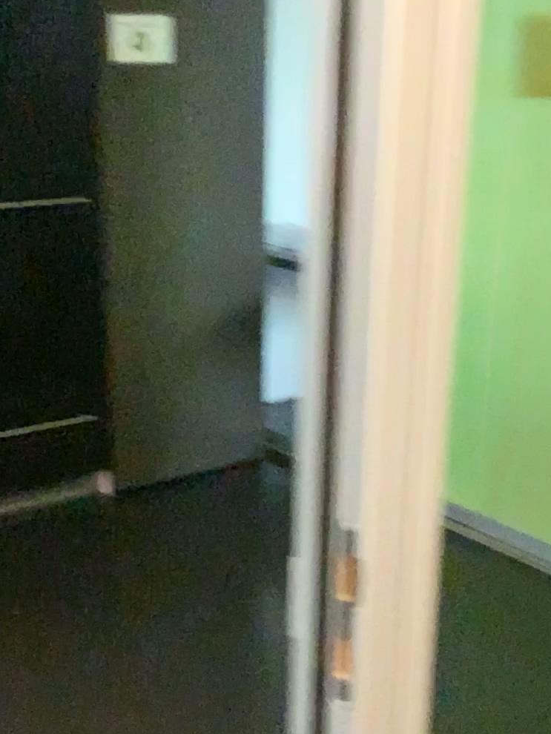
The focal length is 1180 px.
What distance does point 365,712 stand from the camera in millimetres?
1127

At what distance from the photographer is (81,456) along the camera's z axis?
3932 mm

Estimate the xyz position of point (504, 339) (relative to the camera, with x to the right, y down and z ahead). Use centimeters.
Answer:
(71, -8, 369)

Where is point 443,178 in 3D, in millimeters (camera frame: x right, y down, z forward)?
(139, -156, 991)

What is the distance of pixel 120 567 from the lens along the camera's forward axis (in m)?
3.53

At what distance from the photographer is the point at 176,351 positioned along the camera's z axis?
4057mm

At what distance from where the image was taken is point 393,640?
3.63 ft

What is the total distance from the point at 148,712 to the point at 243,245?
1.86m

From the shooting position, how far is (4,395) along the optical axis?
3.73 metres

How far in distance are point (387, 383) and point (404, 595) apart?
208mm

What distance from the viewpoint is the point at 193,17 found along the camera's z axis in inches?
151

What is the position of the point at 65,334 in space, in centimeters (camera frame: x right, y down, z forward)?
(-68, -11, 382)

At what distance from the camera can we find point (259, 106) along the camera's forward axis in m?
4.13

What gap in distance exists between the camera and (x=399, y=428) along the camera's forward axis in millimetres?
1048
